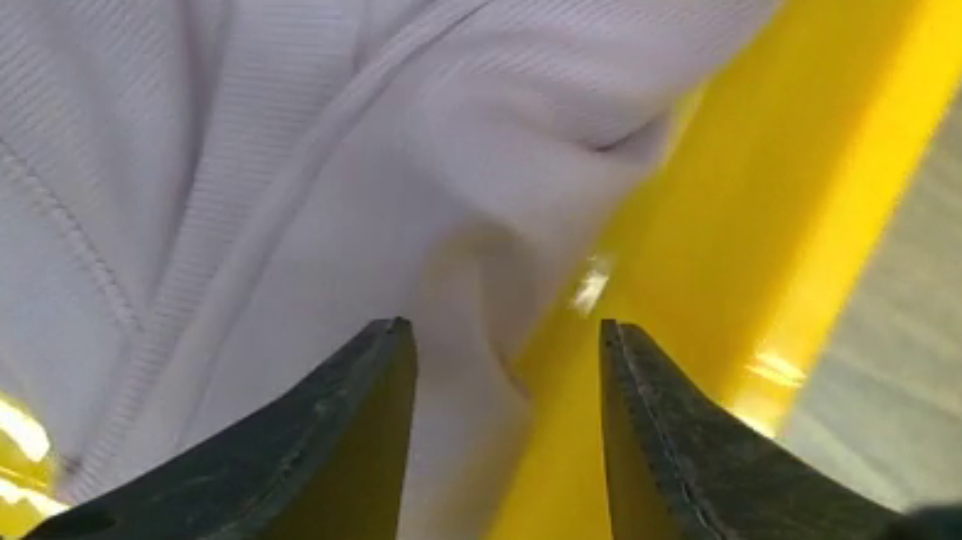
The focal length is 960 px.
Prompt: Suppose a camera move to centre the yellow tray at pixel 742,246 is too large. Which side of centre will the yellow tray at pixel 742,246 end up on, left or right?
Response: Left

Prompt: Which vertical line of a 3x3 composition grid lies closer to the yellow tray at pixel 742,246: right or left?
Response: Right

